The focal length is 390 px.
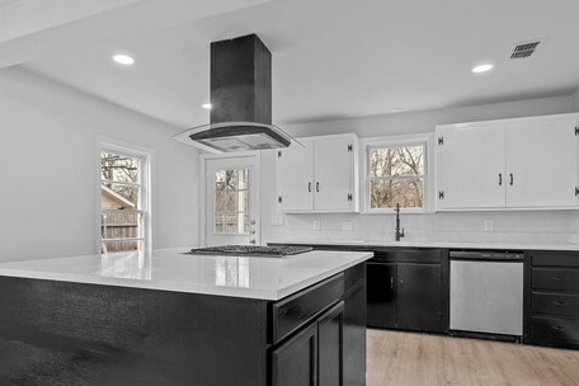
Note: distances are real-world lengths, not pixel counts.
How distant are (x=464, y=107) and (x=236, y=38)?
3.00 meters

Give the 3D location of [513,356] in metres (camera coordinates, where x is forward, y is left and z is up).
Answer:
(3.34, -1.92, -1.41)

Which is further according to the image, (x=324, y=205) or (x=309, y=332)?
(x=324, y=205)

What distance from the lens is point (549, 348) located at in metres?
3.56

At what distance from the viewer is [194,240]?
5.59m

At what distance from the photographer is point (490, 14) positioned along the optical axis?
2.60m

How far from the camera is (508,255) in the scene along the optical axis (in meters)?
3.76

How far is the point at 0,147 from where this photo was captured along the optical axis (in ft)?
9.91

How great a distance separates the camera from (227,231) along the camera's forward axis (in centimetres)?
569

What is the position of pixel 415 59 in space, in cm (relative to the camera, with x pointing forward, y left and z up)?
(328, -101, 107)

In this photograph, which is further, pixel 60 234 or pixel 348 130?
pixel 348 130

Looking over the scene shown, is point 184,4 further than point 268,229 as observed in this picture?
No

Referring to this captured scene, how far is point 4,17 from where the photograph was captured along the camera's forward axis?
8.00 feet

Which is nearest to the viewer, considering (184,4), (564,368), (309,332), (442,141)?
(309,332)

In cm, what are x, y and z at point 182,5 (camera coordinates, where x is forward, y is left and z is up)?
(207, 56, 96)

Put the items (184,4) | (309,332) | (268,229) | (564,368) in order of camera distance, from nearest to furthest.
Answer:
(309,332)
(184,4)
(564,368)
(268,229)

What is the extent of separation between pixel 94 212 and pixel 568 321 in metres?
4.61

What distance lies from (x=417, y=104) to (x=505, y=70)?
106 centimetres

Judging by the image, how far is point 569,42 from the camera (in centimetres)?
303

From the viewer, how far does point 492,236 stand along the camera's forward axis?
4.41 meters

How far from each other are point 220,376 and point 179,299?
0.32 metres

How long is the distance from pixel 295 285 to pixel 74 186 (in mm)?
3142

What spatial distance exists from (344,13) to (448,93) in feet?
6.75
